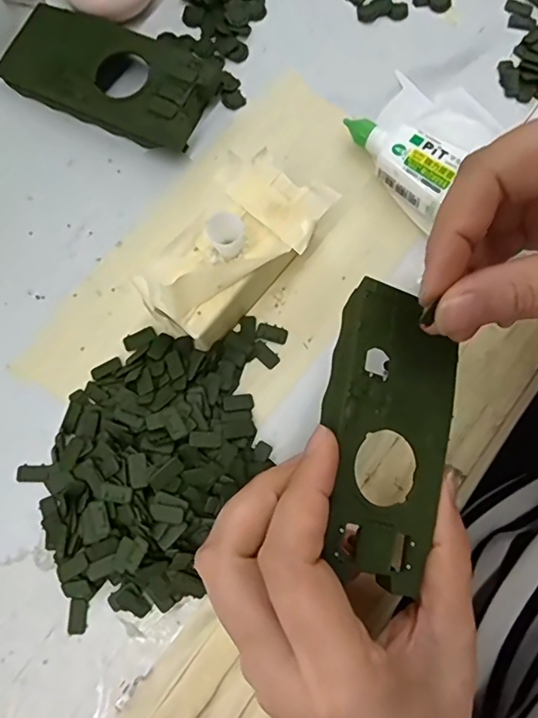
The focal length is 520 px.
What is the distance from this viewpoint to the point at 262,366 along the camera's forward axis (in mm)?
238

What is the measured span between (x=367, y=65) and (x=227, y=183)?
115mm

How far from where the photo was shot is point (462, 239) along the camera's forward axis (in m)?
0.15

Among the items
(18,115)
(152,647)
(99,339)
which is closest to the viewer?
(152,647)

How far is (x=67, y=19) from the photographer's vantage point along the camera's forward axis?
0.27 m

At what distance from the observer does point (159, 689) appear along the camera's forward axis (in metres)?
0.21

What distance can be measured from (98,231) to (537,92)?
0.23 meters

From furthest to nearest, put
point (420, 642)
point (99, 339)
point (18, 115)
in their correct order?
point (18, 115), point (99, 339), point (420, 642)

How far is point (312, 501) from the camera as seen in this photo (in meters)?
0.15

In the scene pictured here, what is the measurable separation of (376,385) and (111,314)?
5.29 inches

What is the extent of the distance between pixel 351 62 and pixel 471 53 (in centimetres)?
6.3

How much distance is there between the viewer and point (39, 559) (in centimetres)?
22.4

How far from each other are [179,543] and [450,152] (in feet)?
0.67

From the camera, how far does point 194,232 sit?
0.22m

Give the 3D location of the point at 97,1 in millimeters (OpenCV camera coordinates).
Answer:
(-85, -177, 265)

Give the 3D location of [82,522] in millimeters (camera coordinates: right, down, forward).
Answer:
(-77, 68, 215)

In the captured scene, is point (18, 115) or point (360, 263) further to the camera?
point (18, 115)

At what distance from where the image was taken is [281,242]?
0.21 m

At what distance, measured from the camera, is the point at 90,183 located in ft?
0.86

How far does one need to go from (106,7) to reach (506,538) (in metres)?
0.37

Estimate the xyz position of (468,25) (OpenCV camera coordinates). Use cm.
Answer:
(10.6, -17.5, 27.3)

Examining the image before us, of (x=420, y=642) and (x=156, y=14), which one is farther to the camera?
(x=156, y=14)

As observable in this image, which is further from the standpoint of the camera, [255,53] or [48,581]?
[255,53]
